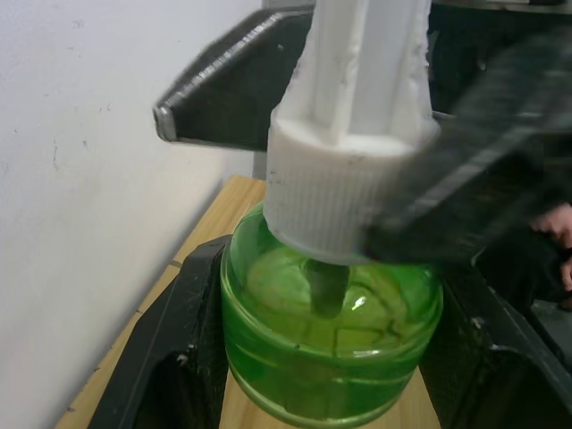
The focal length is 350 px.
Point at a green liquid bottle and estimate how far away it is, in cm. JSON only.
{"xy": [310, 339], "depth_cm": 5.9}
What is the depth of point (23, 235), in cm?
26.1
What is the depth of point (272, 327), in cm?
6.1
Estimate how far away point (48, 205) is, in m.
0.279
